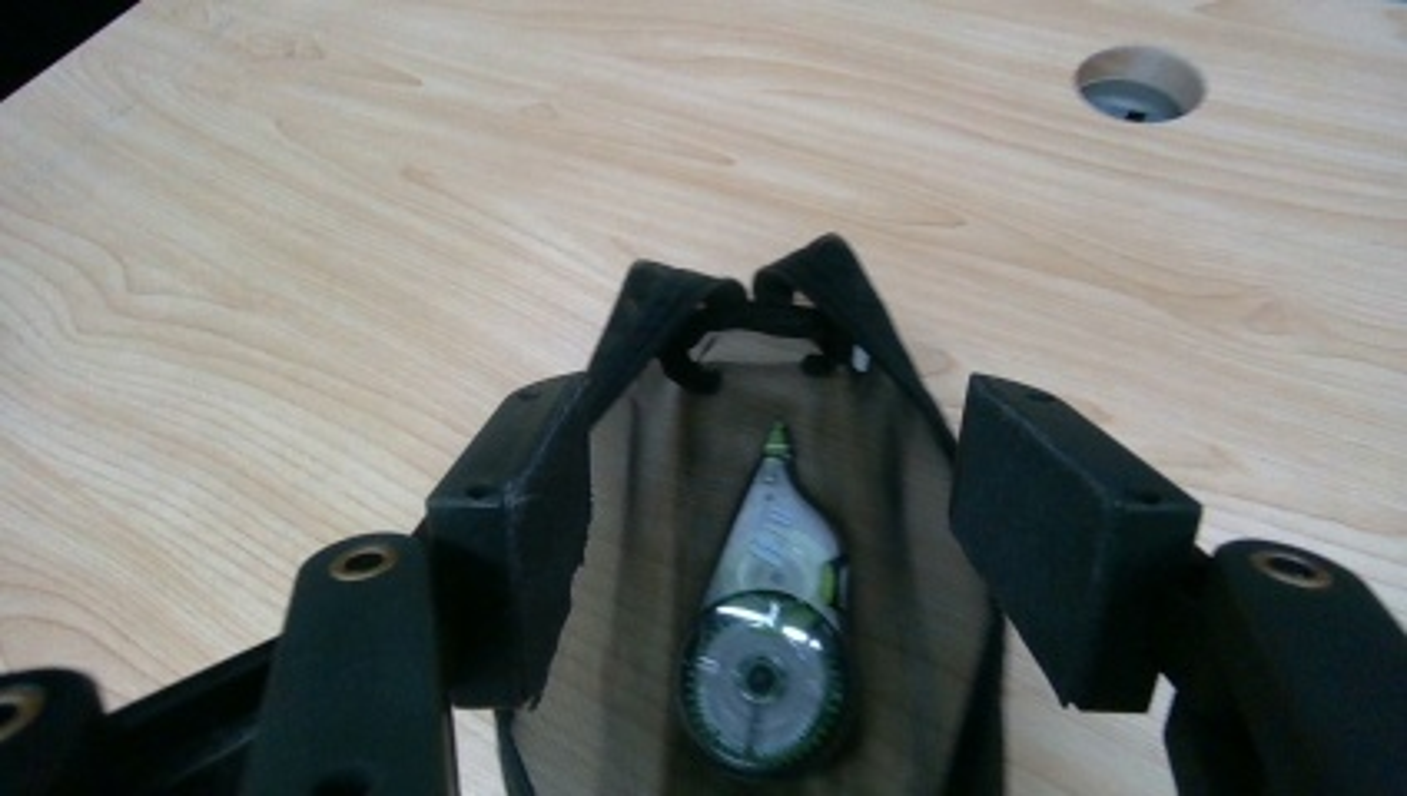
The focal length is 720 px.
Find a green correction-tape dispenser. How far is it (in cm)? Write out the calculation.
Location: (764, 674)
Endpoints: (705, 598), (844, 598)
Size in pixels = 844 - 705 = 139 px
True size ≈ 3.9 cm
Distance from the camera = focal length · true size / size in pixels = 720 · 3.9 / 139 = 20.2 cm
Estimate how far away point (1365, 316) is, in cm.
23.6
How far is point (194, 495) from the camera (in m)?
0.256
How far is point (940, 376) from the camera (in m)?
0.244
